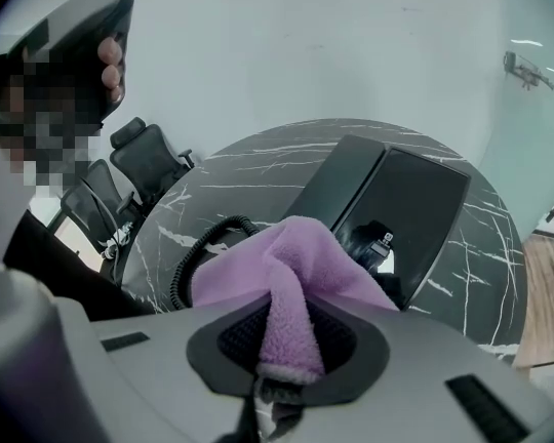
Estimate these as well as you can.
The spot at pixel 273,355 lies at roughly 7.4cm from the camera.
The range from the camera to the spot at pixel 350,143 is 13.1cm.
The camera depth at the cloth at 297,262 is 10.3cm.
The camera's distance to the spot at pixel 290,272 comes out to 10.0cm.
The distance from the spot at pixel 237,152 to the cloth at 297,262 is 47.2cm.
